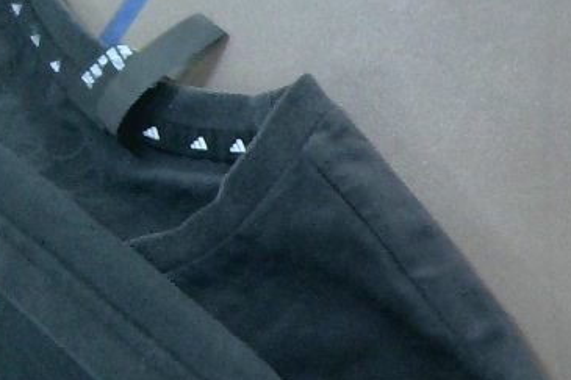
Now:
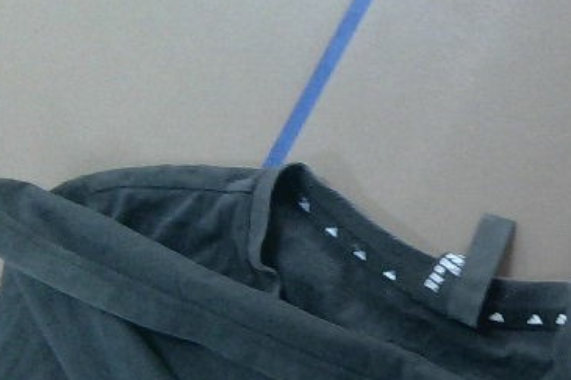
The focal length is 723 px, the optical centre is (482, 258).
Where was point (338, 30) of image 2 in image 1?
out of view
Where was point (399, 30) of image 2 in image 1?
out of view
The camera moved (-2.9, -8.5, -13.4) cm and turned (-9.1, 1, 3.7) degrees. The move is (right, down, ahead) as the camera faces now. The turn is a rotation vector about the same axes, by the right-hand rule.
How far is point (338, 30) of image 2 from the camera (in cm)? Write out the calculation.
Same point in image 1: out of view, so can't triangulate
Estimated depth ≈ 38.3 cm
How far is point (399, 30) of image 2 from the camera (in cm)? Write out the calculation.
Same point in image 1: out of view, so can't triangulate
Estimated depth ≈ 37.3 cm
